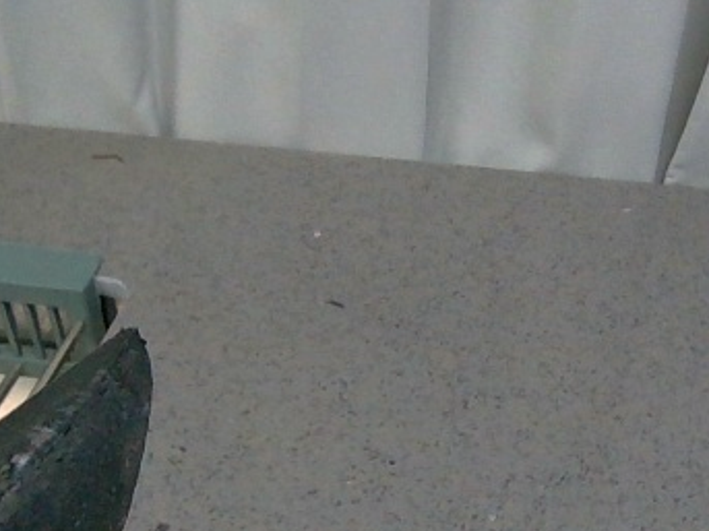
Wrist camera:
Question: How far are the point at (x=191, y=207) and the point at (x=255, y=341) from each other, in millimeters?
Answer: approx 149 millimeters

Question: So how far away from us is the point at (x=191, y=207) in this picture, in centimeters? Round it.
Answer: It's 60 centimeters away.

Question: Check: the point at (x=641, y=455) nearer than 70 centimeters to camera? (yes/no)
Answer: yes

